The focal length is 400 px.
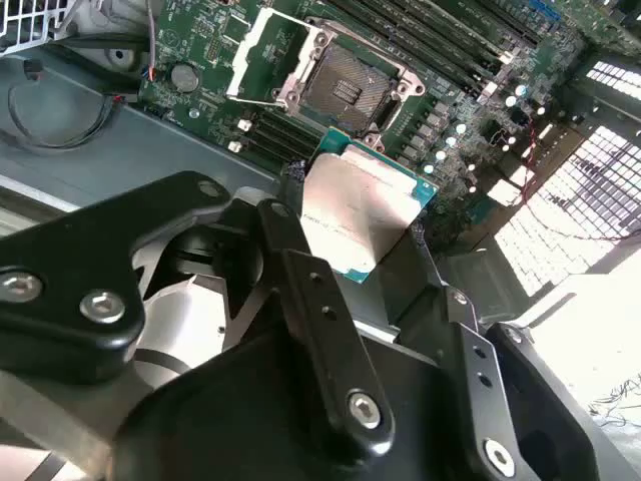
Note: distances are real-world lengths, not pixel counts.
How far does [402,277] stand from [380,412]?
0.082 m

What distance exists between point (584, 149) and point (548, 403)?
0.258 metres

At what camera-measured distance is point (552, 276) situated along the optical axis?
264 millimetres

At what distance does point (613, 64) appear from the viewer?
0.871 feet

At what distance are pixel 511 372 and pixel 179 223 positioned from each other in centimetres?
9.4

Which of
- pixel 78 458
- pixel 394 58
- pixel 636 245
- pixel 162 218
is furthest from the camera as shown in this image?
pixel 394 58

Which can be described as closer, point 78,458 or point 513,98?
point 78,458

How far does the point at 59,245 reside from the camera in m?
0.070

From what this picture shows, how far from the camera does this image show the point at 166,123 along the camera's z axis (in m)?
0.322

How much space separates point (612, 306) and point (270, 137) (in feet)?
0.874

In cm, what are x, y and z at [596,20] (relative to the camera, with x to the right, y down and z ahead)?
(15.9, -12.5, 22.5)

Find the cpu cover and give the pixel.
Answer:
[258, 49]

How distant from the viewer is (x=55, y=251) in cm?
6.9

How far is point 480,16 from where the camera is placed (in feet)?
0.895

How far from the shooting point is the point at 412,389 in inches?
3.24

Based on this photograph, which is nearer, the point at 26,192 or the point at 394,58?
the point at 26,192

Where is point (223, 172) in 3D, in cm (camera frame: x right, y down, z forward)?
(-7.6, -5.2, 31.3)

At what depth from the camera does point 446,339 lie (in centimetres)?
10.0
